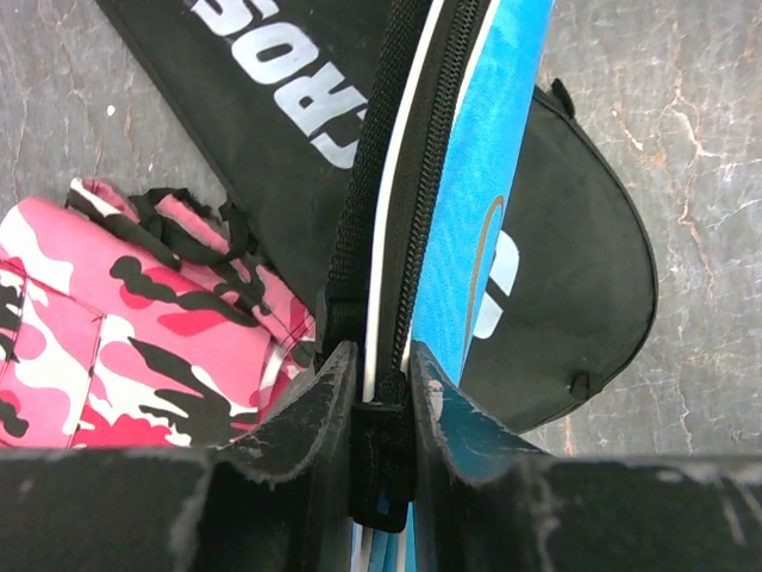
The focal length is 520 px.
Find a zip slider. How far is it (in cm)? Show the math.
Pixel: (383, 446)
Opposite edges: (381, 529), (384, 378)
Span in pixels = sqrt((384 - 381)^2 + (529 - 378)^2) = 151 px
Real span ≈ 3.3 cm
Distance from the camera = focal length * real span / span in pixels = 520 * 3.3 / 151 = 11.4 cm
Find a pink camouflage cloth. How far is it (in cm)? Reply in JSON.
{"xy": [138, 346], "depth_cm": 37.8}
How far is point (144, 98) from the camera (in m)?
0.40
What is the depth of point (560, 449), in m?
0.39
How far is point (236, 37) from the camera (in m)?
0.36
